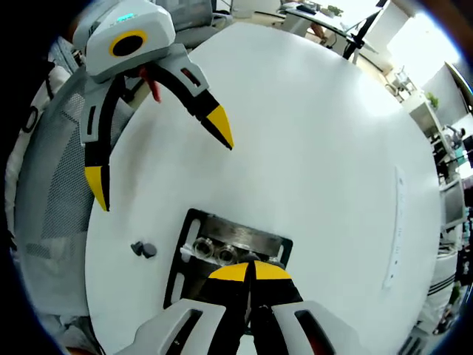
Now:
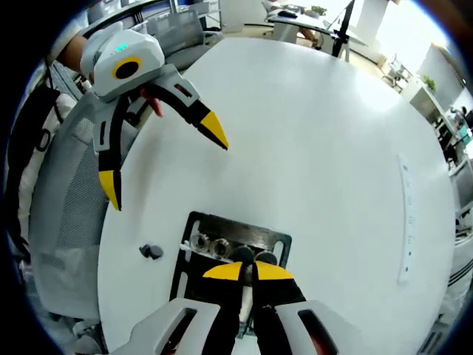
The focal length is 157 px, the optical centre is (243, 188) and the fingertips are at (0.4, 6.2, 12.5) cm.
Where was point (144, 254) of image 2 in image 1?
[137, 252]
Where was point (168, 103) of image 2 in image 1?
[170, 90]
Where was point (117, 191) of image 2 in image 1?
[105, 188]
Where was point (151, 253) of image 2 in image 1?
[144, 251]
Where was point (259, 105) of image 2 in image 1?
[266, 100]
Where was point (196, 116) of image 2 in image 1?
[203, 109]
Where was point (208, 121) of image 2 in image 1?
[215, 116]
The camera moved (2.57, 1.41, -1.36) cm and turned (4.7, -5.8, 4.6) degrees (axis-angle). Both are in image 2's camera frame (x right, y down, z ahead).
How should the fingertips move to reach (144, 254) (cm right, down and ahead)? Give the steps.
Match in image 1: (137, 252)
Lens distortion: significant, but it mostly cancels in the depth
With the camera's turn undone = (137, 252) rotated by (-4.7, 5.8, -4.6) degrees = (161, 271)
Parallax in x = 161 - 144 = 17 px
Pixels from centre = 161 - 243 = -82 px
Depth = (focal length * move right - pixels from centre * move ahead) / parallax = (157 * 2.57 - (-82) * (-1.36)) / 17 = (403.49 - 111.52) / 17 = 291.97 / 17 = 17.2 cm
Right of the camera ~ -13.6 cm
Down from the camera ~ 9.1 cm
From the fingertips = (right, down, depth) - fingertips = (-13.6, 9.1, 17.2) - (0.4, 6.2, 12.5) = (-14.0, 2.9, 4.7) cm
Between the fingers? no
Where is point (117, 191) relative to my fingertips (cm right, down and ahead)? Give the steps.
Match in image 1: (105, 188)
Lens distortion: significant, but it mostly cancels in the depth
With the camera's turn undone = (105, 188) rotated by (-4.7, 5.8, -4.6) degrees = (131, 210)
Parallax in y = 210 - 191 = 19 px
Pixels from centre = 210 - 188 = 22 px
Depth = (focal length * move down - pixels from centre * move ahead) / parallax = (157 * 1.41 - 22 * (-1.36)) / 19 = (221.37 - (-29.92)) / 19 = 251.29 / 19 = 13.2 cm
Right of the camera ~ -13.8 cm
Down from the camera ~ 0.3 cm
From the fingertips = (right, down, depth) - fingertips = (-13.8, 0.3, 13.2) - (0.4, 6.2, 12.5) = (-14.2, -5.9, 0.7) cm
Between the fingers? no
